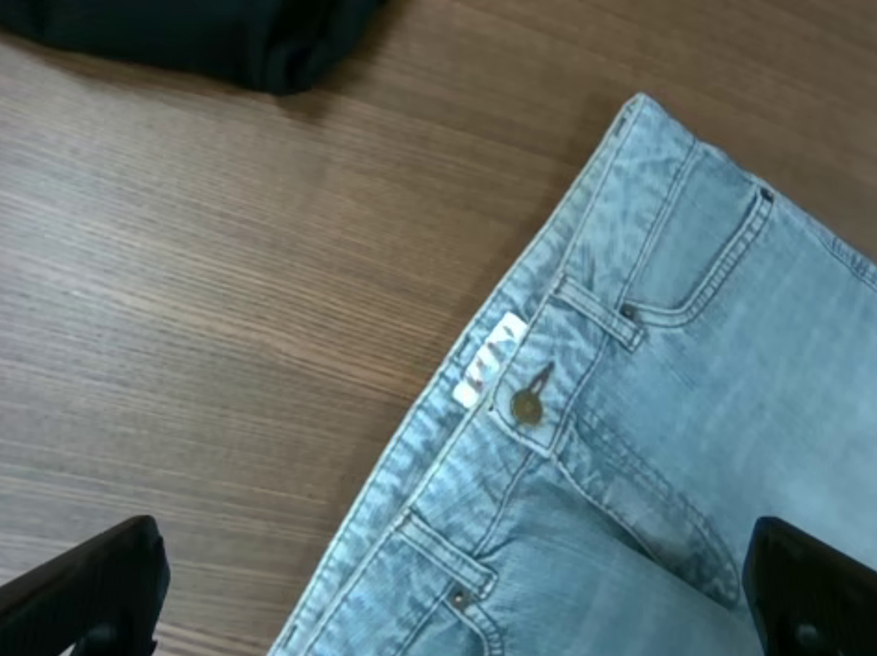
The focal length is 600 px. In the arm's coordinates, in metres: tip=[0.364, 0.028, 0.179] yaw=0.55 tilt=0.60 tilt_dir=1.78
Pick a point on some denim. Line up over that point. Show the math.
Denim: pixel (753, 386)
Going straight down, the gripper lands at: (367, 446)
Offset right in the image ≈ 0.212 m
Offset up in the image ≈ 0.031 m
Image right, in the arm's axes = (cos(yaw), sin(yaw)) = (cos(0.55), sin(0.55)) = (0.853, 0.523)
Image up, in the arm's axes = (-sin(yaw), cos(yaw)) = (-0.523, 0.853)
Move = offset right × image right + offset up × image up = 0.212 × (0.853, 0.523) + 0.031 × (-0.523, 0.853) = (0.165, 0.137) m
Target = tip + move = (0.364, 0.028) + (0.165, 0.137) = (0.529, 0.165) m
Length of the move = √(0.165² + 0.137²) = 0.214 m
Already lined up (within 0.02 m)? 0.214 ≥ 0.02, so no
